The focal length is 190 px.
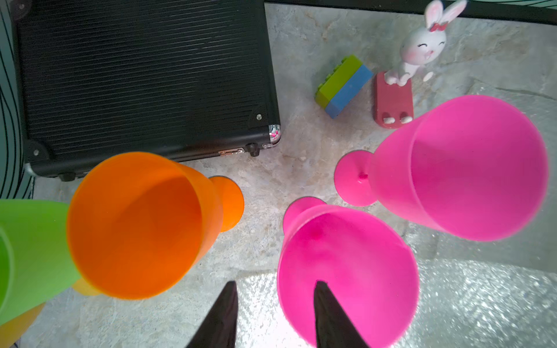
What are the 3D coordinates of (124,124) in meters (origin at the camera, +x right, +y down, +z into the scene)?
(-0.174, -0.056, 0.226)

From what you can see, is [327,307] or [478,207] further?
[478,207]

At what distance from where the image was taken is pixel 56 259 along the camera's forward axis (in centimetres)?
14.3

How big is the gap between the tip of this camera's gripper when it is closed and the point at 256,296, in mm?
213

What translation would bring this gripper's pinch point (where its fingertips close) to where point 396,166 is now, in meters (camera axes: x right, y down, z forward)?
(0.081, -0.057, 0.036)

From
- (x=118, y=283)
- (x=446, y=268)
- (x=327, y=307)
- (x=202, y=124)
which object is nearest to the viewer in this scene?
(x=327, y=307)

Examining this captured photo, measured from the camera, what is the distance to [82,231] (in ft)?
0.399

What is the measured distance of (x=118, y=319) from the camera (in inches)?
11.01

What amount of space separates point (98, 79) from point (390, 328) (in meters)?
0.357

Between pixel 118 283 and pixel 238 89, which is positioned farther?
pixel 238 89

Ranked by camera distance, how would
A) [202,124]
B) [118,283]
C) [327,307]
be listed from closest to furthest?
1. [327,307]
2. [118,283]
3. [202,124]

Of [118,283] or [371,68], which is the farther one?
[371,68]

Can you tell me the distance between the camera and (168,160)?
0.119m

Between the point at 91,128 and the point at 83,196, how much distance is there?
154 millimetres

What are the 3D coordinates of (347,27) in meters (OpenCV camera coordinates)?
(0.107, -0.206, 0.288)

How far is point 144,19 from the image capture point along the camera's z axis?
0.230m

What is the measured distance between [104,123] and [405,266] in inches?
12.56

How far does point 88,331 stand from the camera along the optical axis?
0.917 ft

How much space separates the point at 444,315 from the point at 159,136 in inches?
17.06

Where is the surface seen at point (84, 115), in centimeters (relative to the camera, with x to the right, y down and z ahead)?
(-22.1, -6.6, 22.6)

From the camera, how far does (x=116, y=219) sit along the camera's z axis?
0.143 meters

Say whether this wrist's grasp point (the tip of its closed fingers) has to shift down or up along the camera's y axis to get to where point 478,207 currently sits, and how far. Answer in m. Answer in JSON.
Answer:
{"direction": "up", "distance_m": 0.030}

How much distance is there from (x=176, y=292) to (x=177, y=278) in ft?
0.674

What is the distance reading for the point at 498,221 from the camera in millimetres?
123

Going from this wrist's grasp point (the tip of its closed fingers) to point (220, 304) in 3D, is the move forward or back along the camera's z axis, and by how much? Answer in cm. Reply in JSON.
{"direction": "back", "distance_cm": 1.8}

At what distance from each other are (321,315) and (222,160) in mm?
236

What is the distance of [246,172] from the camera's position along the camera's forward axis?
0.282m
